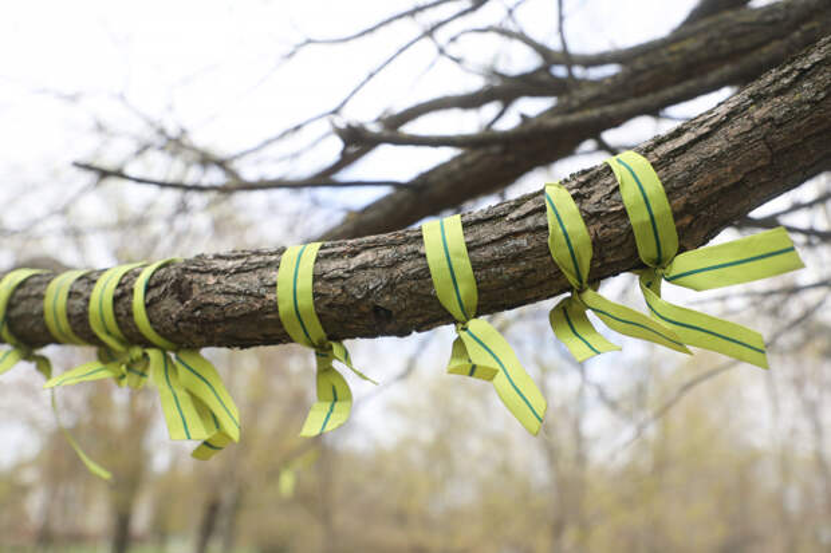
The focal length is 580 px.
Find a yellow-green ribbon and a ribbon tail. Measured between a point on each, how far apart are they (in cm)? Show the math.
Yellow-green ribbon: pixel (477, 331), depth ≈ 39.5 cm
Ribbon tail: pixel (735, 261), depth ≈ 35.9 cm
Gap in the image plane ≈ 16.1 cm
Depth gap = 39.5 − 35.9 = 3.6 cm
Distance = √(gap in the image plane² + depth gap²) = √(16.1² + 3.6²) = 16.5 cm
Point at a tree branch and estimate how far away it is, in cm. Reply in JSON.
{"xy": [236, 184], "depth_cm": 70.6}
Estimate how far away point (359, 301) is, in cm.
42.4
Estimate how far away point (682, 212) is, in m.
0.377
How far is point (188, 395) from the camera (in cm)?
50.8
